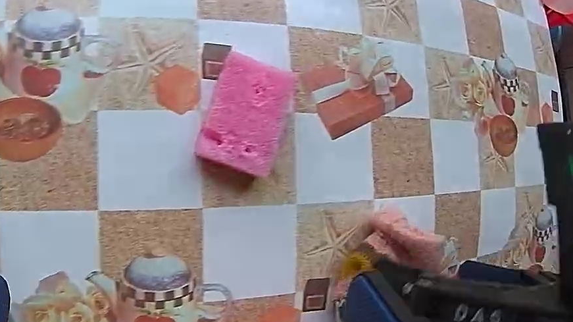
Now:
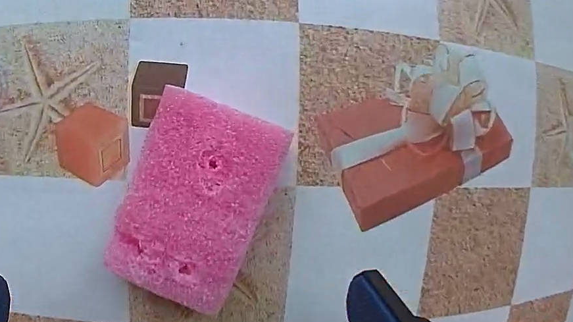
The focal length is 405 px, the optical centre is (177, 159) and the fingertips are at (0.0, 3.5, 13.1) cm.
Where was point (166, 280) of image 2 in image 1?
[238, 156]
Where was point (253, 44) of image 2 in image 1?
[264, 36]
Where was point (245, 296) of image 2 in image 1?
[272, 181]
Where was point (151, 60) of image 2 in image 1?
[211, 42]
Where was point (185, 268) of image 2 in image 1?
[248, 148]
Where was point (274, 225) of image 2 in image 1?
[284, 134]
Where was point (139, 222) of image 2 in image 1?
[221, 123]
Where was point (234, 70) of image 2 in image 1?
[255, 49]
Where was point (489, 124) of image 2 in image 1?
[396, 80]
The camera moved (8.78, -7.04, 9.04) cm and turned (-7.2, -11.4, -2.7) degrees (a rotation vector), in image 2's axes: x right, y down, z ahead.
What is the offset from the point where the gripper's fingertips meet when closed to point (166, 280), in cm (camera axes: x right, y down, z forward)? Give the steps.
In image 1: (238, 156)
Lens distortion: small
Corrected for the turn = (238, 156) rotated by (7.2, 11.4, 2.7) degrees = (326, 108)
Disparity in y = 108 − 280 = -172 px
Pixels from centre = 108 − 159 = -51 px
Depth = (focal length × move down − pixels from centre × move ahead) / disparity = (405 × (-7.04) − (-51) × 9.04) / (-172) = (-2851.2 − (-461.04)) / (-172) = -2390.16 / (-172) = 13.9 cm
Right of the camera = (x − centre x) × depth / focal length = (166 − 177) × 13.9 / 405 = -0.4 cm
Down from the camera = (y − centre y) × depth / focal length = (280 − 159) × 13.9 / 405 = 4.2 cm
From the fingertips = (right, down, depth) − fingertips = (-0.4, 4.2, 13.9) − (0.0, 3.5, 13.1) = (-0.4, 0.7, 0.8) cm
Between the fingers? maybe
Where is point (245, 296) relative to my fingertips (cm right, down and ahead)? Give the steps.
In image 1: (272, 181)
Lens distortion: small
Corrected for the turn = (272, 181) rotated by (7.2, 11.4, 2.7) degrees = (363, 136)
Disparity in y = 136 − 296 = -160 px
Pixels from centre = 136 − 159 = -23 px
Depth = (focal length × move down − pixels from centre × move ahead) / disparity = (405 × (-7.04) − (-23) × 9.04) / (-160) = (-2851.2 − (-207.92)) / (-160) = -2643.28 / (-160) = 16.5 cm
Right of the camera ≈ 2.9 cm
Down from the camera ≈ 5.9 cm
From the fingertips = (right, down, depth) − fingertips = (2.9, 5.9, 16.5) − (0.0, 3.5, 13.1) = (2.9, 2.4, 3.4) cm
Between the fingers? no
